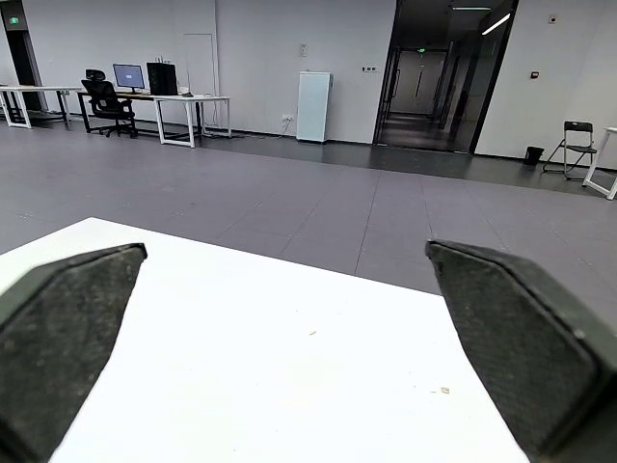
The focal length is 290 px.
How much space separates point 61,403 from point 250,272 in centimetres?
37.6

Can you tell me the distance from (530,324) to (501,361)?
0.014 metres

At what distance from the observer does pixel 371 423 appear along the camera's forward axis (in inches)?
9.95

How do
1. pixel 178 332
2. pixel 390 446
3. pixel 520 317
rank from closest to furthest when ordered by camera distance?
1. pixel 520 317
2. pixel 390 446
3. pixel 178 332

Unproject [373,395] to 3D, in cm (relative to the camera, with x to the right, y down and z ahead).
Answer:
(6.8, 14.8, 27.6)

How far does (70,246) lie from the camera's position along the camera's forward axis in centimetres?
47.5

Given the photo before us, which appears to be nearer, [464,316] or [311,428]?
[464,316]

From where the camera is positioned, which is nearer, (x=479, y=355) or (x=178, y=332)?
(x=479, y=355)

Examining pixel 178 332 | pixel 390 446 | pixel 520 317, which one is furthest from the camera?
pixel 178 332

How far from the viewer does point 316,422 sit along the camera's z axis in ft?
0.823

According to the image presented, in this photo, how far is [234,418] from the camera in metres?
0.251

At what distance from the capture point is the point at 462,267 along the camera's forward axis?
79 millimetres

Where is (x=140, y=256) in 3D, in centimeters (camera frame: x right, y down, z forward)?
(-5.3, 0.5, 9.6)

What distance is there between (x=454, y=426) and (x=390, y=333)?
10.9 centimetres

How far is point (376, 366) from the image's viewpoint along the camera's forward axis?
0.306 metres

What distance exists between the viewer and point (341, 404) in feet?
0.874

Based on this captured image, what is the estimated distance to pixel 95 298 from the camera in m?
0.075

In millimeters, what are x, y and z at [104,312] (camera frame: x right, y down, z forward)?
(-52, 19, 78)

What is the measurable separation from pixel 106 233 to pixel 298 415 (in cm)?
45.9

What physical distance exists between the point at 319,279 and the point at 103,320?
0.363 m

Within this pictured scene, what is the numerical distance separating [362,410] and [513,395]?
0.232m

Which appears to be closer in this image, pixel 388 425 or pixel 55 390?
pixel 55 390

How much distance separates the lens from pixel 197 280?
416 millimetres
